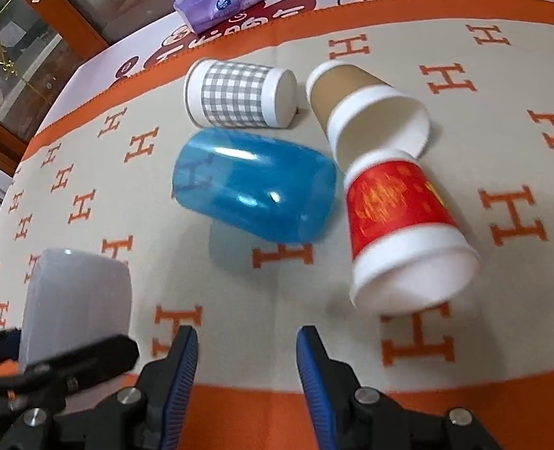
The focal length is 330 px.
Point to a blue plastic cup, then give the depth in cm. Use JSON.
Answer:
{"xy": [252, 193], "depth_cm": 20.2}

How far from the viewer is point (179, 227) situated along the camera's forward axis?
0.276 metres

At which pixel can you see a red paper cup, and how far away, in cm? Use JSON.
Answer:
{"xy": [398, 230], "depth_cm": 14.2}

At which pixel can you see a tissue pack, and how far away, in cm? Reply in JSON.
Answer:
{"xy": [219, 0], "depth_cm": 42.8}

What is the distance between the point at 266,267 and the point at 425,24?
337mm

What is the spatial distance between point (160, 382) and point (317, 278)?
5.88 inches

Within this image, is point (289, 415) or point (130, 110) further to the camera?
point (130, 110)

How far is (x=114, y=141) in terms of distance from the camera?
15.44 inches

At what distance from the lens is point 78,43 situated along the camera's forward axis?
2.107ft

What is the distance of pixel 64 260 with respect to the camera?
0.436 ft

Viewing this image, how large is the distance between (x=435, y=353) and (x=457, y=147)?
0.154 m

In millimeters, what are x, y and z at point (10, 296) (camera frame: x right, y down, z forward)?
(-382, 96, 340)

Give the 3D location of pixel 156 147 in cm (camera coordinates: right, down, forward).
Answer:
(-13.6, -9.0, 34.5)

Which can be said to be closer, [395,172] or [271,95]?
[395,172]

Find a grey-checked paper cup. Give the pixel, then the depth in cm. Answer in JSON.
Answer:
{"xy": [240, 101], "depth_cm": 25.5}

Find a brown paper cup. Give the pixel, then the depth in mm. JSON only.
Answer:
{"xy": [367, 113], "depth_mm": 186}

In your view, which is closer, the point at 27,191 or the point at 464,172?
the point at 464,172

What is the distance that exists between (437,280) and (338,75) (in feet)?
0.510

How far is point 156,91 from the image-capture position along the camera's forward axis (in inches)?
16.31

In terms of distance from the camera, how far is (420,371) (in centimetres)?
16.3

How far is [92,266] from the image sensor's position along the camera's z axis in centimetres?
13.9

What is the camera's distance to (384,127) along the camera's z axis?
0.679 ft
